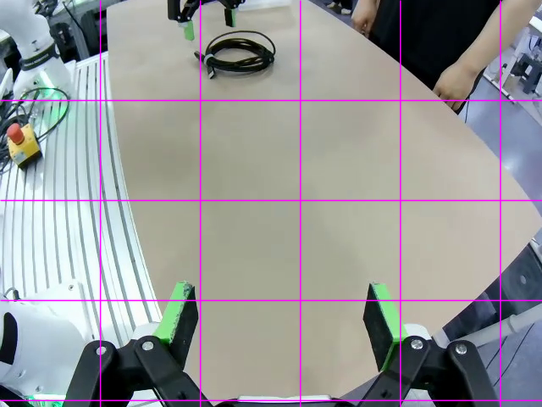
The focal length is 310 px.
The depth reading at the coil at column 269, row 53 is 0.54 m.
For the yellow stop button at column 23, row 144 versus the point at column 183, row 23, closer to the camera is the point at column 183, row 23.
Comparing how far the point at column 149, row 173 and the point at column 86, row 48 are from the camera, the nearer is the point at column 149, row 173.
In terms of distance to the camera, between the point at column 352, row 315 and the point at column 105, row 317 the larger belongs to the point at column 105, row 317.
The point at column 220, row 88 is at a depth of 0.49 m.
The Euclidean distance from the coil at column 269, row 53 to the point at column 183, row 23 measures 0.18 m.
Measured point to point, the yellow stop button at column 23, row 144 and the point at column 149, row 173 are 0.46 m apart.
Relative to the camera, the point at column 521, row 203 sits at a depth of 0.40 m.
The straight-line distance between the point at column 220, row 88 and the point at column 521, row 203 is 0.56 m.
